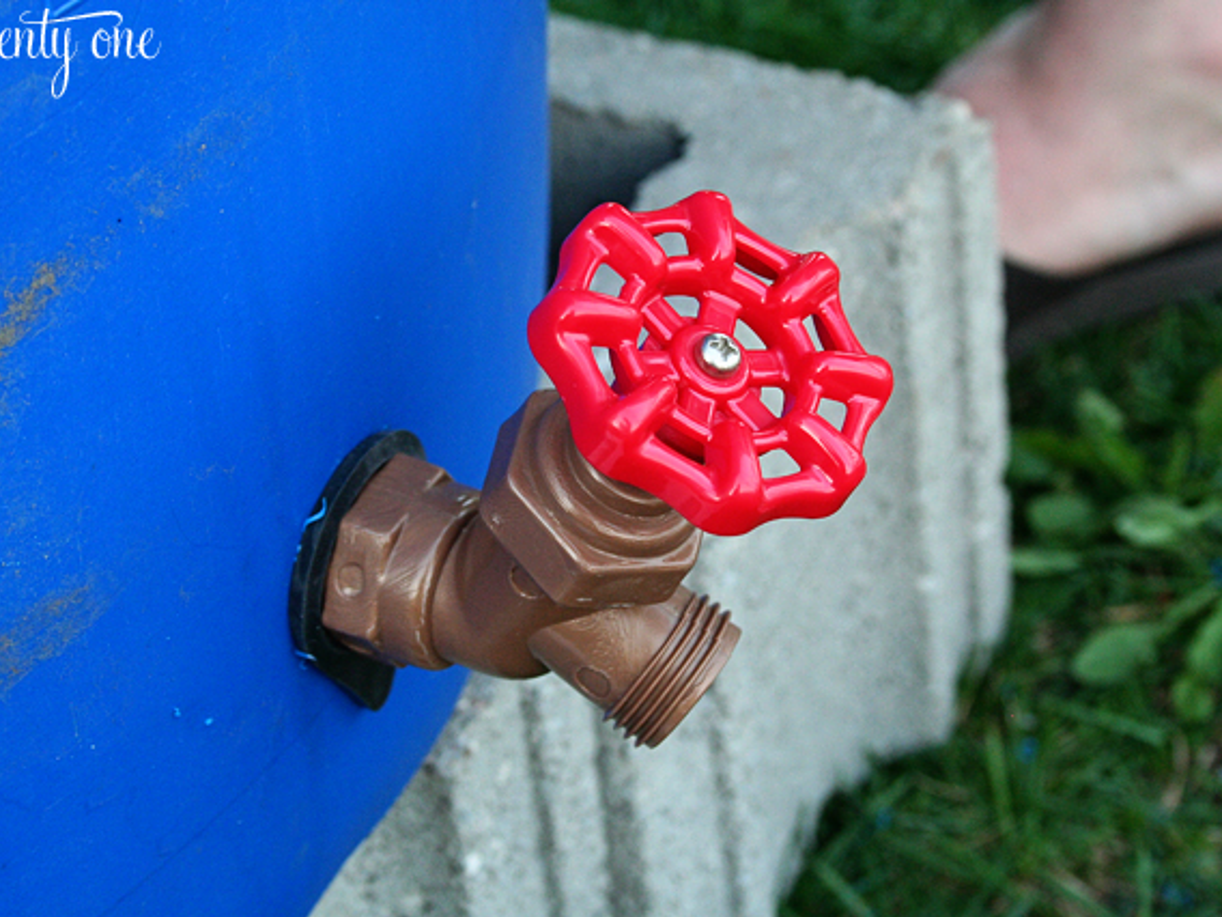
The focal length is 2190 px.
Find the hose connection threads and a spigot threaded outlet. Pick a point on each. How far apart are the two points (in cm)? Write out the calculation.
Hose connection threads: pixel (676, 672), depth ≈ 36.2 cm
Spigot threaded outlet: pixel (642, 659), depth ≈ 36.2 cm
Gap in the image plane ≈ 0.6 cm
Depth gap = 36.2 - 36.2 = 0.0 cm
Straight-line distance = sqrt(gap in the image plane^2 + depth gap^2) = sqrt(0.6^2 + 0.0^2) = 0.6 cm
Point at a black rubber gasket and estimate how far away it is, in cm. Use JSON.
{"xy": [317, 571], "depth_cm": 36.2}
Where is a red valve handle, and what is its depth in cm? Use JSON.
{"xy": [708, 364], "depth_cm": 31.5}
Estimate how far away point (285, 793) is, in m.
0.372
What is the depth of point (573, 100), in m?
0.627
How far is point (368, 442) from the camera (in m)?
0.369
